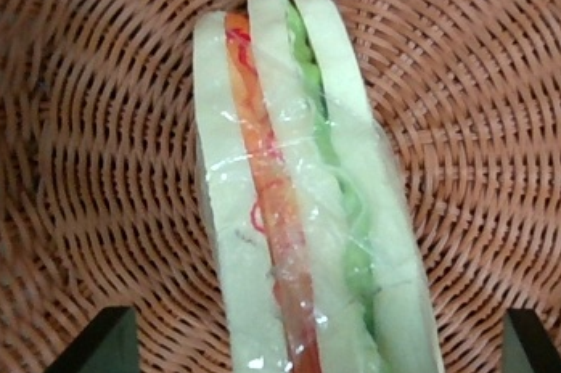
- how far sideways is the sandwich near (x=336, y=359) from the tool tip
- The left-right offset of the sandwich near (x=336, y=359) with respect to the end effector is 0.5 centimeters to the right.
- Compute the depth of the sandwich near (x=336, y=359) in camera coordinates.
- From the look of it, the sandwich near (x=336, y=359) is 13.6 centimeters from the camera.
